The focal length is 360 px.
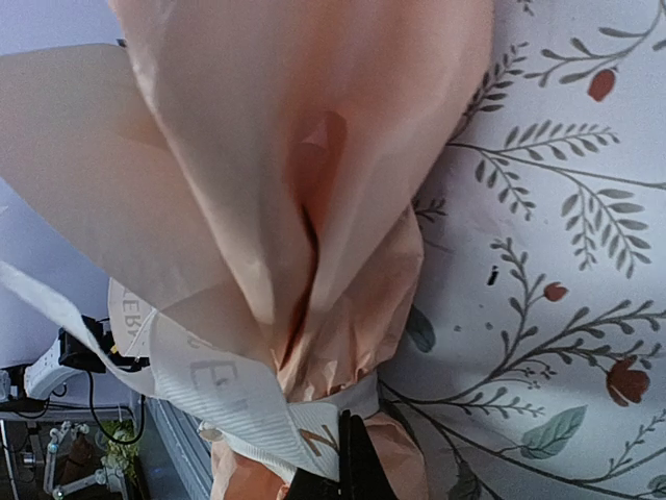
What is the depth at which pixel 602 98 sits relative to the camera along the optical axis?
73mm

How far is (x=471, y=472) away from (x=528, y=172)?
96mm

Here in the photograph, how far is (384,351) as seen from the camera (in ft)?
0.371

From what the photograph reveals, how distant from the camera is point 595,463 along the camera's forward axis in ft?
0.213

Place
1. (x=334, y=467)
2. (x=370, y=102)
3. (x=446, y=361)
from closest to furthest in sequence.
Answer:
1. (x=334, y=467)
2. (x=370, y=102)
3. (x=446, y=361)

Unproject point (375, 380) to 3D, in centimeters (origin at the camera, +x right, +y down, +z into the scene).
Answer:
(1.4, 4.6, 11.7)

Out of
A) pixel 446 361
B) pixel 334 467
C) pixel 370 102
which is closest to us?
pixel 334 467

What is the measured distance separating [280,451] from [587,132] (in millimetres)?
115

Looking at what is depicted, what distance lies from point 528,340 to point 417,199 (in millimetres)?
62

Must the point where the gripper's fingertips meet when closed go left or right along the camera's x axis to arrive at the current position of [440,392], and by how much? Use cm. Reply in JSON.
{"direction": "right", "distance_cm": 3.4}

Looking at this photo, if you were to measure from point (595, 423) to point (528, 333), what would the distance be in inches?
1.30

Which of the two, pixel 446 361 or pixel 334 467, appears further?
pixel 446 361

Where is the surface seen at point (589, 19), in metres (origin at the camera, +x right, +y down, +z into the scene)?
(0.077, -0.069, 0.073)

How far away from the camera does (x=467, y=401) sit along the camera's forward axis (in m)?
0.101

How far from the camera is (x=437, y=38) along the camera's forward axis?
0.277ft

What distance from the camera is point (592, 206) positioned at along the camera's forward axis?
0.251ft

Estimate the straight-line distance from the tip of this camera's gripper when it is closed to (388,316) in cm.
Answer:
3.8

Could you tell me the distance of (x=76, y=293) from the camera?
65.1 cm

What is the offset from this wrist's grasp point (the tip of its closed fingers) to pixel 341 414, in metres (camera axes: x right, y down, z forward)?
(0.001, -0.005, 0.000)

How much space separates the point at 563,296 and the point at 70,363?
0.651 metres

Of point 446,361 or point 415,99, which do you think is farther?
point 446,361

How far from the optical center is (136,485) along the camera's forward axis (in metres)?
0.712

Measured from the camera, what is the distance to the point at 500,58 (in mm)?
99

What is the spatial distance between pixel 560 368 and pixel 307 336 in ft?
0.236

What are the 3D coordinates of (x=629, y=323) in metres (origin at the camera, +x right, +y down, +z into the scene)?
(0.073, 0.019, 0.066)

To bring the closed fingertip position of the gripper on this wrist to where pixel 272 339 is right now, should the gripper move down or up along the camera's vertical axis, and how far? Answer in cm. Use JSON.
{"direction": "up", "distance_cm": 2.7}
